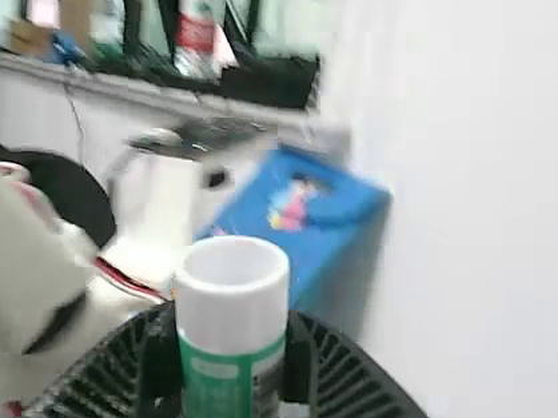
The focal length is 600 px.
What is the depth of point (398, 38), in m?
0.69
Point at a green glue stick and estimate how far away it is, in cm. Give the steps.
Position in the image: (228, 405)
Opposite edges: (183, 379), (281, 379)
Apparent span = 281 - 183 = 98 px
Actual span: about 1.9 cm
Depth = focal length * actual span / apparent span = 600 * 1.9 / 98 = 11.6 cm
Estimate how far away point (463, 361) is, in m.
0.56
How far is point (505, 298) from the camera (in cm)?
54.1
